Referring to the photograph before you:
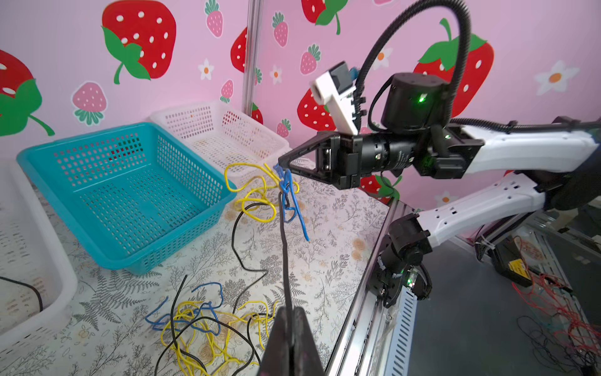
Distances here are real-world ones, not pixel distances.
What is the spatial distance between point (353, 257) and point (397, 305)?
0.138 meters

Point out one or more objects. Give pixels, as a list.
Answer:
- black cable [285, 248]
- blue cable [288, 189]

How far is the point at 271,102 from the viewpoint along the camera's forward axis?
0.896 meters

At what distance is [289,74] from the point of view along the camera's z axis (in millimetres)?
795

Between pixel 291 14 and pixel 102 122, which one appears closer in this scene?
pixel 102 122

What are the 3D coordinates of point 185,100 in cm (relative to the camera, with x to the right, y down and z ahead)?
(-36.1, -30.7, 71.2)

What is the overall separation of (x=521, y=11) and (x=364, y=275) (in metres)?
0.638

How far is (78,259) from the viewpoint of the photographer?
39.6 cm

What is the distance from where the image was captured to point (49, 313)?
0.834ft

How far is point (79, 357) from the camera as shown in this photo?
30.9cm

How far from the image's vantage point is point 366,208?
0.707 meters

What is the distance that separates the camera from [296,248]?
534mm

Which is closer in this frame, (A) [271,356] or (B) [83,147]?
(A) [271,356]

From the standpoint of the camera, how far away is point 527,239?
0.772m

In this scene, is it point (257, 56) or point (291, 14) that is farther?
point (257, 56)

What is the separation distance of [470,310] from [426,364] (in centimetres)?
21.7

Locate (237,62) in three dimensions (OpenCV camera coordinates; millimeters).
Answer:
(-212, -490, 819)

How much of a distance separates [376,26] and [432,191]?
0.507 meters
